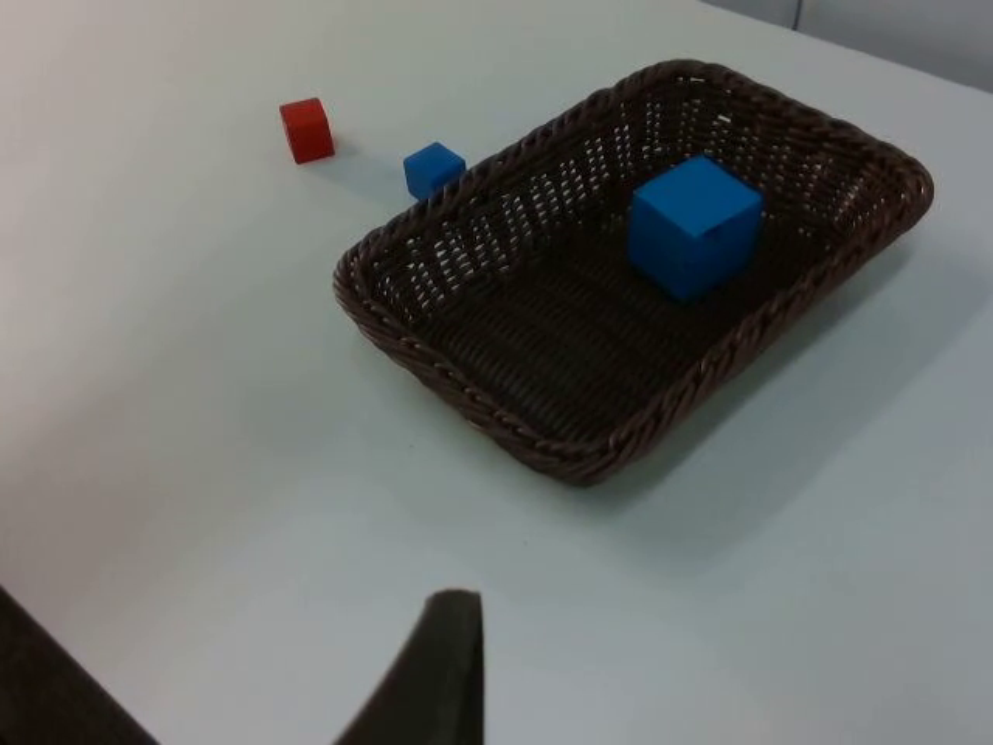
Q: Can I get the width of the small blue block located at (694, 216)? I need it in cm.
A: Approx. 7.6 cm.
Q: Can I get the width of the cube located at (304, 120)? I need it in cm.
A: Approx. 3.0 cm.
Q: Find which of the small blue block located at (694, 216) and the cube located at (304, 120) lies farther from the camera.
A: The cube.
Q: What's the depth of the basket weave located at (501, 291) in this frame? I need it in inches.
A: Approx. 21.6 in.
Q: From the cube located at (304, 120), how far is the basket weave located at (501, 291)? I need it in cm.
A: Approx. 20.7 cm.
